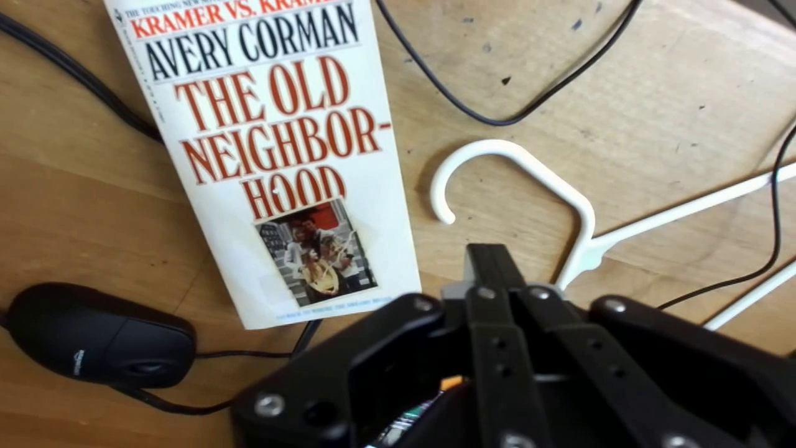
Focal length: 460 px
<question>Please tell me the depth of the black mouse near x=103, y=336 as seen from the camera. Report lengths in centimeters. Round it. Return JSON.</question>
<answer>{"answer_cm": 26}</answer>
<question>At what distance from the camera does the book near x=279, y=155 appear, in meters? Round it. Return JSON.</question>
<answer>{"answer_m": 0.22}</answer>
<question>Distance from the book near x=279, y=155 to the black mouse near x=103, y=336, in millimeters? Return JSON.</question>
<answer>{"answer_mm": 155}</answer>
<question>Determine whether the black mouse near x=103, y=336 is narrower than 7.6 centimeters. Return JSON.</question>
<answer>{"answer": true}</answer>
